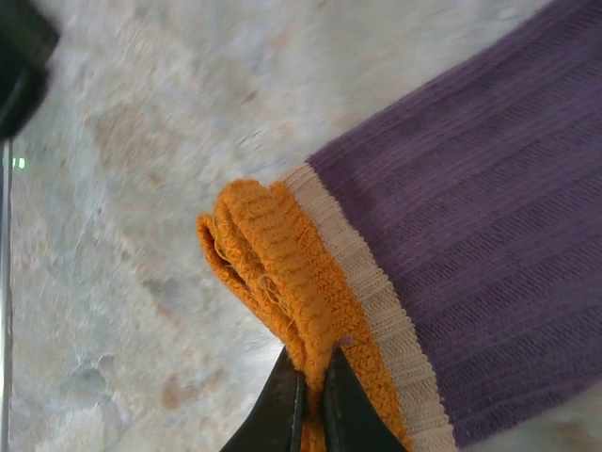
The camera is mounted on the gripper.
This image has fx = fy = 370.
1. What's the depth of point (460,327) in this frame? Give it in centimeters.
9.2 centimeters.
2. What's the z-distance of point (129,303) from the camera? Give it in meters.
0.150 meters.
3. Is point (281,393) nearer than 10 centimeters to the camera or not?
Yes.
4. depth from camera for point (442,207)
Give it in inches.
3.9 inches.
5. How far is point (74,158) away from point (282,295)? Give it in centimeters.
15.4 centimeters.
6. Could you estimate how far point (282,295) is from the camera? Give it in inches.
3.0 inches.
